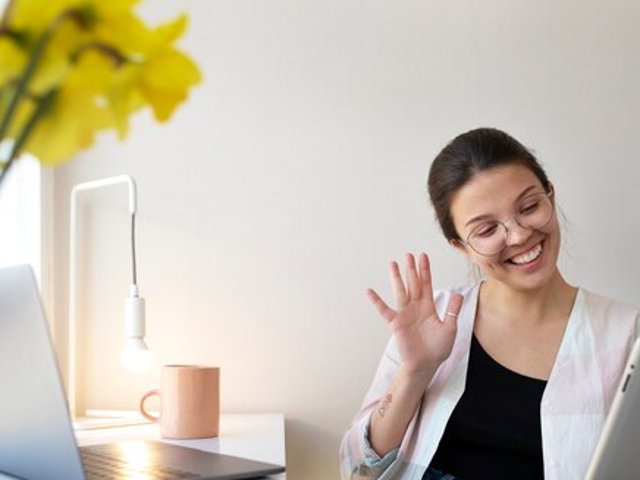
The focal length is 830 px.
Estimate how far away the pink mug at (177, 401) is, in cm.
139.1
